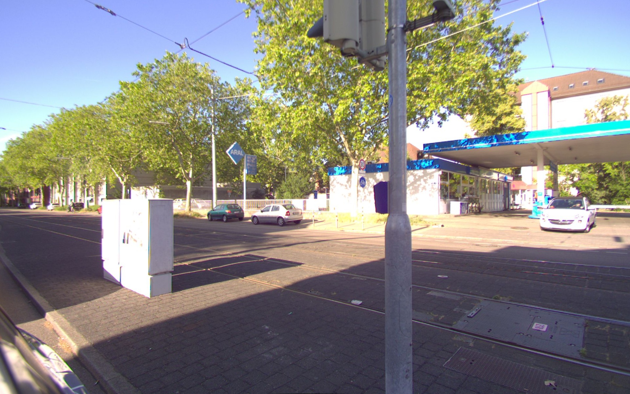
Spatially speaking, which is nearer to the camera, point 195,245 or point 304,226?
point 195,245

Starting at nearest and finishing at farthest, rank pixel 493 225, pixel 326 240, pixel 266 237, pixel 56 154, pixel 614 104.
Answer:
pixel 326 240, pixel 266 237, pixel 493 225, pixel 614 104, pixel 56 154

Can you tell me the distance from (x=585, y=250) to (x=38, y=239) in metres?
19.0

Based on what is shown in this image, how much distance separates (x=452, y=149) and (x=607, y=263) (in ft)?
52.0

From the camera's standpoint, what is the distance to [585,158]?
26.8m

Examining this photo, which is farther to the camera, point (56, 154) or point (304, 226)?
point (56, 154)

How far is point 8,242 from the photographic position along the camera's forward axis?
12361 mm

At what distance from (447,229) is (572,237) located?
16.4ft

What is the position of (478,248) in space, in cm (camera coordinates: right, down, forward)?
(511, 154, 994)

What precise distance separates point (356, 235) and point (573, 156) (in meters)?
21.8

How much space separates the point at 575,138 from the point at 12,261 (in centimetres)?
2439

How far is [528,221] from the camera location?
61.3ft

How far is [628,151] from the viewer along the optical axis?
2300cm

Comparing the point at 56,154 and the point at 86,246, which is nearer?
the point at 86,246

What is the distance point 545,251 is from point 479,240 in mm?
3993

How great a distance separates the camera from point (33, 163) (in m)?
58.3

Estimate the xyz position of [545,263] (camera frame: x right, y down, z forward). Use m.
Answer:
(4.98, 1.38, 6.93)

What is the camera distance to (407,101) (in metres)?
1.92

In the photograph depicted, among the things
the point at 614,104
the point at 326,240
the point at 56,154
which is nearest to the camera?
the point at 326,240

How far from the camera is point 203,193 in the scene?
5016cm

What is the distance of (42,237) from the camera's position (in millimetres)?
13636

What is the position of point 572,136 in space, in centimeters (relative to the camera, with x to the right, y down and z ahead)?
(1421, -314, 1776)

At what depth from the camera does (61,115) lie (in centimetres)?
5030
